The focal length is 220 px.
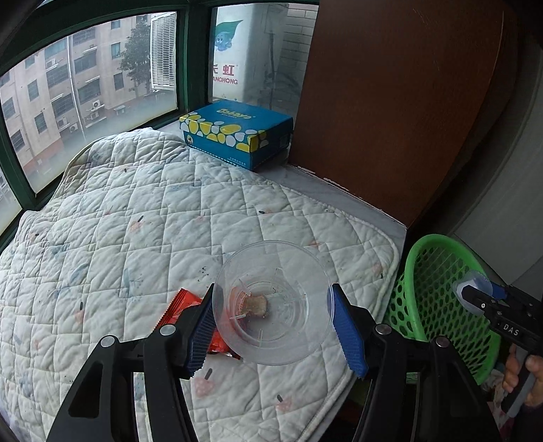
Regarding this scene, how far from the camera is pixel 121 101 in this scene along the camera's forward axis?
45.6cm

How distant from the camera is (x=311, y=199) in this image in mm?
397

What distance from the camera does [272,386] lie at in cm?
18.8

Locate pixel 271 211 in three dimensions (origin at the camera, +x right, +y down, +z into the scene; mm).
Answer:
(1, -16, 365)

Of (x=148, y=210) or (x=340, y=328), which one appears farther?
(x=148, y=210)

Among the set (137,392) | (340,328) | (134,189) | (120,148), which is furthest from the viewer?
(120,148)

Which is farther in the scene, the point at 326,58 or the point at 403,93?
the point at 326,58

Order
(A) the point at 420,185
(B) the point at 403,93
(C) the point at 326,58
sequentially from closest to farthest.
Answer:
1. (B) the point at 403,93
2. (C) the point at 326,58
3. (A) the point at 420,185

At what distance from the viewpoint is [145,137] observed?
460 mm

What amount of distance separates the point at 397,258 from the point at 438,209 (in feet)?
1.74

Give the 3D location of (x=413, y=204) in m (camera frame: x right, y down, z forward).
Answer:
(0.270, -0.036, 0.350)

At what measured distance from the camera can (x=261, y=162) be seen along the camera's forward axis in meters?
0.45

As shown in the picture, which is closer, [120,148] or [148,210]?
[148,210]

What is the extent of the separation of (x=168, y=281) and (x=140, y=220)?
0.446 feet

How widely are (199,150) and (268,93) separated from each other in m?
0.63

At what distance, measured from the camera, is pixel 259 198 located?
37.9 cm

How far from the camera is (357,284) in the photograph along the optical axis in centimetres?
28.4

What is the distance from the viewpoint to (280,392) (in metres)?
0.18

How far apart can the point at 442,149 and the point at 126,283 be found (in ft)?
1.73

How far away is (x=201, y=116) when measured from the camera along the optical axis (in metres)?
0.45

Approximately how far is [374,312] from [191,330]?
0.27m

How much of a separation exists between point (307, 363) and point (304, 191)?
0.31 meters

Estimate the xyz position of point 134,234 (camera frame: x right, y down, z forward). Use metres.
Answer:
(-0.226, 0.019, 0.305)
